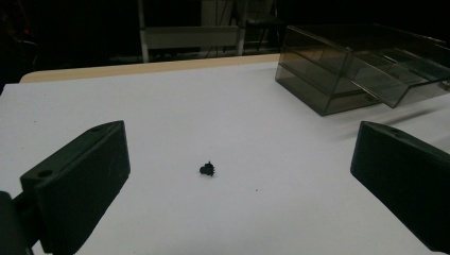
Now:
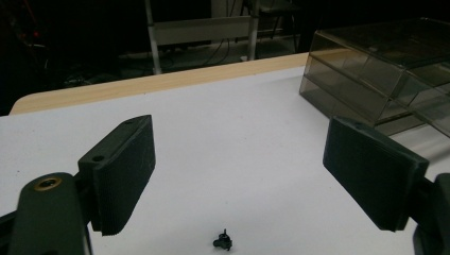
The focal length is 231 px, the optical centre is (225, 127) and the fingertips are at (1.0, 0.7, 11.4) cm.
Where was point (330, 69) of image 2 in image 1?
[298, 56]
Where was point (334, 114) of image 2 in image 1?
[303, 95]
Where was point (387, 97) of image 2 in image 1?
[338, 74]
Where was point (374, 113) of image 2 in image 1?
[330, 88]
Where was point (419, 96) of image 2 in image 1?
[361, 72]
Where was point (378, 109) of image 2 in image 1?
[332, 85]
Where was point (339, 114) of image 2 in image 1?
[306, 94]
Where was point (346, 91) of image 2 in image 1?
[310, 73]
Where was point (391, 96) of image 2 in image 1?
[340, 73]
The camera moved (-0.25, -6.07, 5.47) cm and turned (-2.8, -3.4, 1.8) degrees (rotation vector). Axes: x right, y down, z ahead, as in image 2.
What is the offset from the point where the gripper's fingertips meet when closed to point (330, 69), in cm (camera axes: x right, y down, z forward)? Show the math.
Same point in image 1: (298, 56)
Lens distortion: small
Without the rotation = (298, 56) rotated by (2.8, 3.4, -1.8) degrees = (312, 39)
Parallax in y = 39 - 69 = -30 px
Pixels from centre = 39 - 127 = -88 px
Depth = (focal length * move down - pixels from centre * move ahead) / parallax = (231 * (-6.07) - (-88) * 5.47) / (-30) = (-1402.17 - (-481.36)) / (-30) = -920.81 / (-30) = 30.7 cm
Right of the camera: about 14.1 cm
Down from the camera: about -7.7 cm
Offset = (right, down, depth) - fingertips = (14.1, -7.7, 30.7) - (1.0, 0.7, 11.4) = (13.1, -8.4, 19.3) cm
If I closed now, would that point be between the fingertips? no
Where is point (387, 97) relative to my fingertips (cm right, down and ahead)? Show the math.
Same point in image 1: (338, 74)
Lens distortion: small
Without the rotation = (338, 74) rotated by (2.8, 3.4, -1.8) degrees = (355, 56)
Parallax in y = 56 - 97 = -41 px
Pixels from centre = 56 - 127 = -71 px
Depth = (focal length * move down - pixels from centre * move ahead) / parallax = (231 * (-6.07) - (-71) * 5.47) / (-41) = (-1402.17 - (-388.37)) / (-41) = -1013.8 / (-41) = 24.7 cm
Right of the camera: about 17.6 cm
Down from the camera: about -3.3 cm
Offset = (right, down, depth) - fingertips = (17.6, -3.3, 24.7) - (1.0, 0.7, 11.4) = (16.6, -4.0, 13.3) cm
If I closed now, would that point be between the fingertips? no
